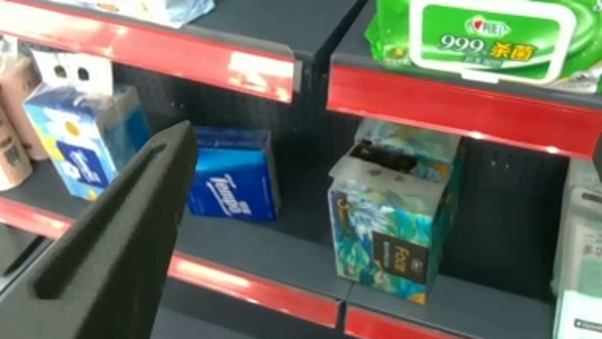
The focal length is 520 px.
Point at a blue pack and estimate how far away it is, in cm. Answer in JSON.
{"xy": [232, 191], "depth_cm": 86.4}
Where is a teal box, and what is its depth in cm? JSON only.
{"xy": [394, 207], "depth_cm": 64.4}
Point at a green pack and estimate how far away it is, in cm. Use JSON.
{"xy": [509, 8], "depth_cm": 37.3}
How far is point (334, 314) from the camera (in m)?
0.79
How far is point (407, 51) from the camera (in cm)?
43.4
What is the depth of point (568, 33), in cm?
37.4
